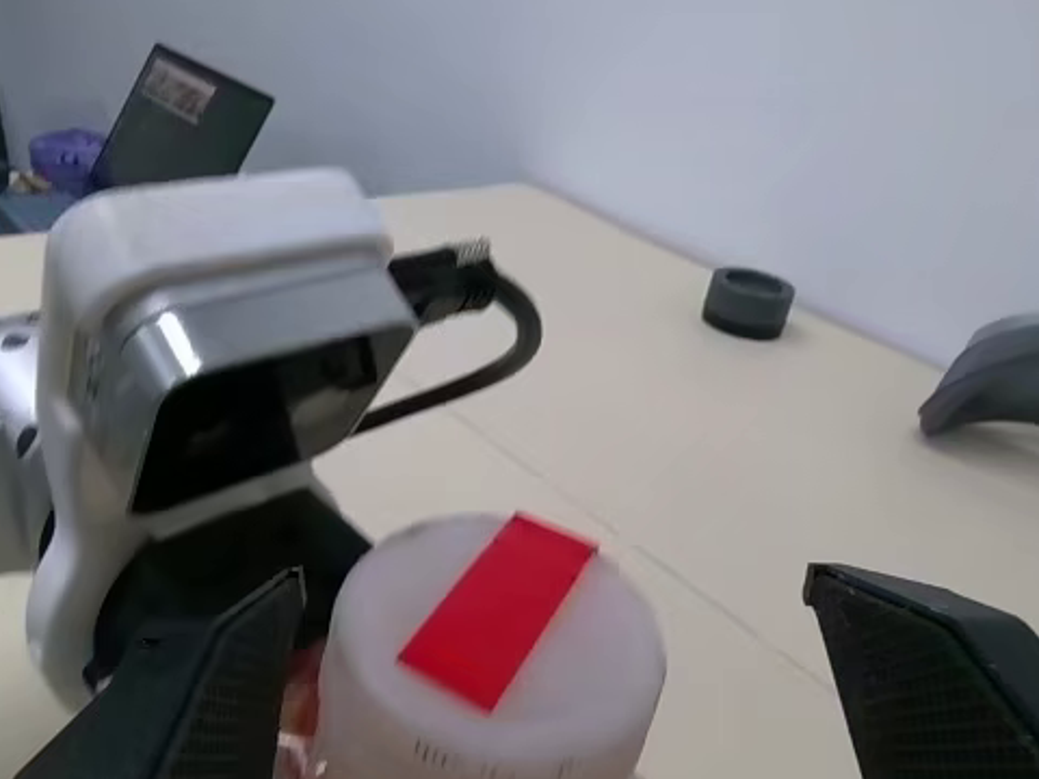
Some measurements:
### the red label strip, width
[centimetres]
Just about 1.3 cm.

